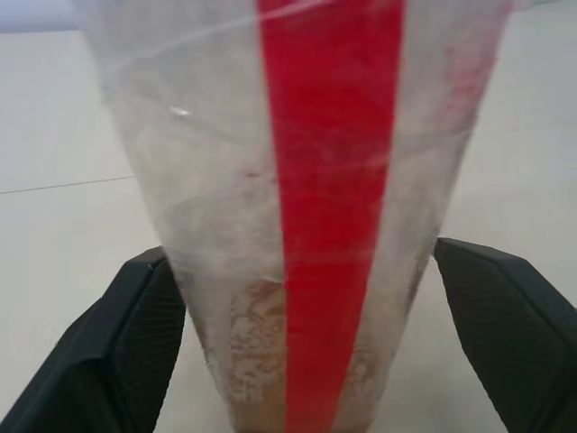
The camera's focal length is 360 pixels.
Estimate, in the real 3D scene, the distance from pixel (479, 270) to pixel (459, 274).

0.009 m

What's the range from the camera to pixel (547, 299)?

0.064 m

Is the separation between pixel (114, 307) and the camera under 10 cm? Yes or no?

yes

